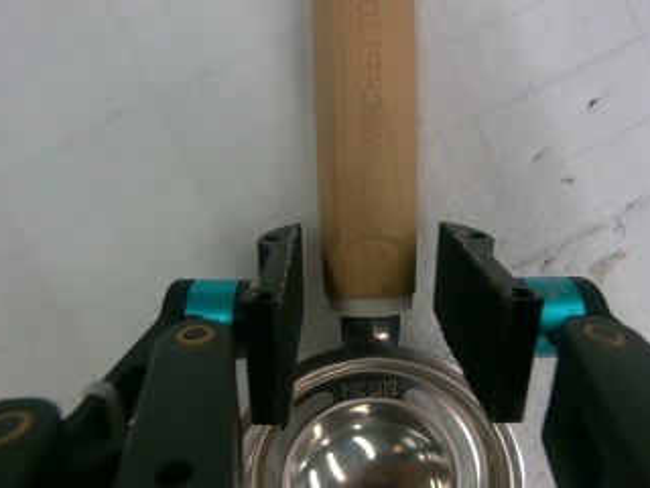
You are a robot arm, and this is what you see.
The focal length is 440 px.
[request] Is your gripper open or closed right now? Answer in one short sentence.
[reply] My gripper is open, with a gap between its jaws.
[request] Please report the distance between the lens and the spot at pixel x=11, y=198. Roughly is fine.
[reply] The camera is 11 cm from the spot at pixel x=11, y=198.
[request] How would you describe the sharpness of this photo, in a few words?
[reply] Slightly soft and grainy
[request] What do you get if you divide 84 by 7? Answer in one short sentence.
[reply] 84 divided by 7 is 12.
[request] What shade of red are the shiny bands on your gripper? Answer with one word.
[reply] Teal
